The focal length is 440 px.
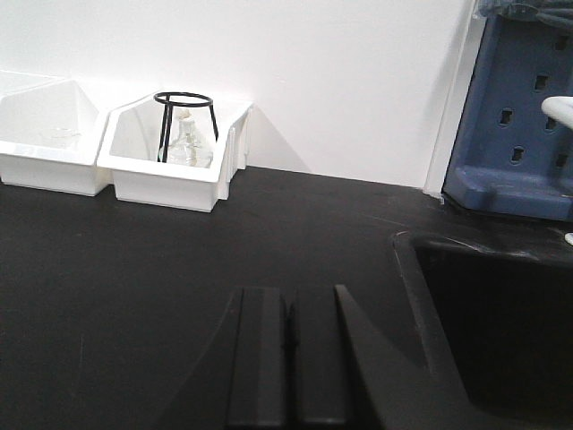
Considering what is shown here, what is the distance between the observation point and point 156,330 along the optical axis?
37.1 centimetres

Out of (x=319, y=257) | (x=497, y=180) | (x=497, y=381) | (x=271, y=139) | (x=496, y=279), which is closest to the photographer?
(x=319, y=257)

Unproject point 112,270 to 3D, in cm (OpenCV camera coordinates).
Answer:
(-17.2, 7.0, 44.3)

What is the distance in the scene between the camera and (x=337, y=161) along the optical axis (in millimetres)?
769

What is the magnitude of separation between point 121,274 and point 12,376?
0.140 m

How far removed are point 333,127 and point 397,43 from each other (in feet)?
0.531

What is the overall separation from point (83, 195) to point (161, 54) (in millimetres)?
275

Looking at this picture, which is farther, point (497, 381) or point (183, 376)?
point (497, 381)

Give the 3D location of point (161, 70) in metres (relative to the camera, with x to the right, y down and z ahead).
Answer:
(-0.205, -0.215, 0.736)

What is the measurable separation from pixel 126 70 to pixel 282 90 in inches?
10.28

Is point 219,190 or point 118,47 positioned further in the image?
point 118,47

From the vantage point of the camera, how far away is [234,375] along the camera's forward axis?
7.9 cm

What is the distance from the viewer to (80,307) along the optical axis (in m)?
0.387

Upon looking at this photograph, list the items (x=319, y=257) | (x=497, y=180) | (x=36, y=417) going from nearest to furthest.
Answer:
1. (x=36, y=417)
2. (x=319, y=257)
3. (x=497, y=180)

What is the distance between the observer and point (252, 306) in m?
0.102

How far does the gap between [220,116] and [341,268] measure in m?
0.354

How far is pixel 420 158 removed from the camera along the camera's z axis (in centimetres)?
75.2

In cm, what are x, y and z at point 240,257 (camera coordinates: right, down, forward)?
(-5.1, 6.4, 49.3)

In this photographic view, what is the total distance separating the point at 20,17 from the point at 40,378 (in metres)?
0.640

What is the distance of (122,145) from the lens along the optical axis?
59.1 centimetres

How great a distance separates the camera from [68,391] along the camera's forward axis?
12.05 inches

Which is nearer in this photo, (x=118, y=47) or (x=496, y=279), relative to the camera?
(x=496, y=279)

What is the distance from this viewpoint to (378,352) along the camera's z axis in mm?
85
